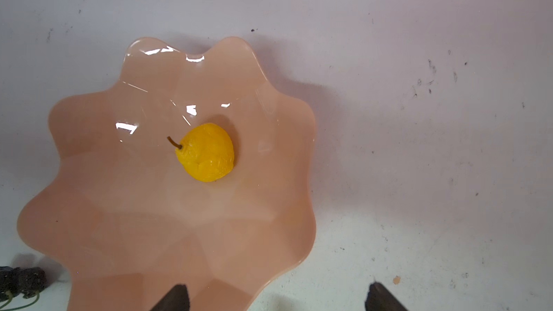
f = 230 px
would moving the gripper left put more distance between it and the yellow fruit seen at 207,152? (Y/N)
N
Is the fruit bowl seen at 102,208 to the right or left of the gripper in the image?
left
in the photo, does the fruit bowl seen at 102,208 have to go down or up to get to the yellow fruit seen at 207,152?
up
